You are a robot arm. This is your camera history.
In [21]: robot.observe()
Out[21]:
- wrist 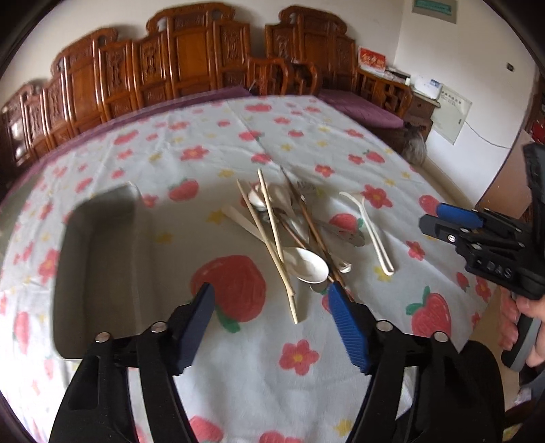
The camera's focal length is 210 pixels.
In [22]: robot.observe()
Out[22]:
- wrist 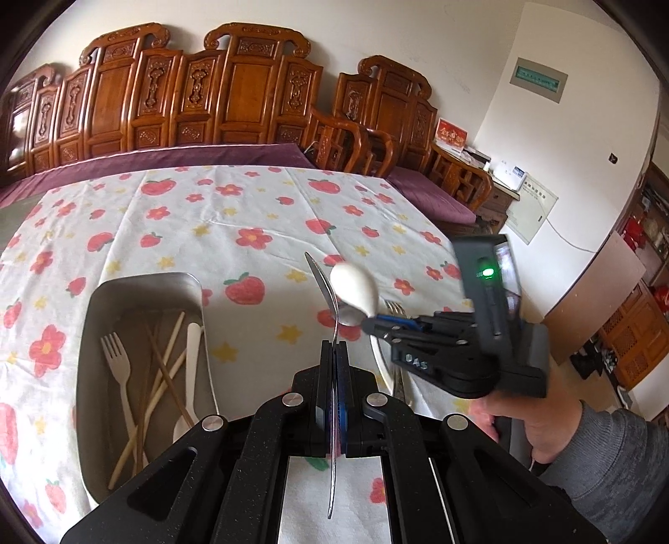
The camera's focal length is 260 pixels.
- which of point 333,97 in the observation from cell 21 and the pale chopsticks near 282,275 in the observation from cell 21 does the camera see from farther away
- I'd go with point 333,97 in the observation from cell 21.
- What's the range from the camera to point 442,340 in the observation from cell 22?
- Roughly 18.4 centimetres.
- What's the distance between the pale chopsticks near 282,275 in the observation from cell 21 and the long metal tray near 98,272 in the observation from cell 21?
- Estimated: 22.9 centimetres.
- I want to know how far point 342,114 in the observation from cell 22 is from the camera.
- Looks like 112.4 centimetres.
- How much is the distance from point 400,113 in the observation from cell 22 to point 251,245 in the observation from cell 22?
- Around 138.0 centimetres.
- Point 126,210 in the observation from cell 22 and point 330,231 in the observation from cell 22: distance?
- Approximately 38.1 centimetres.
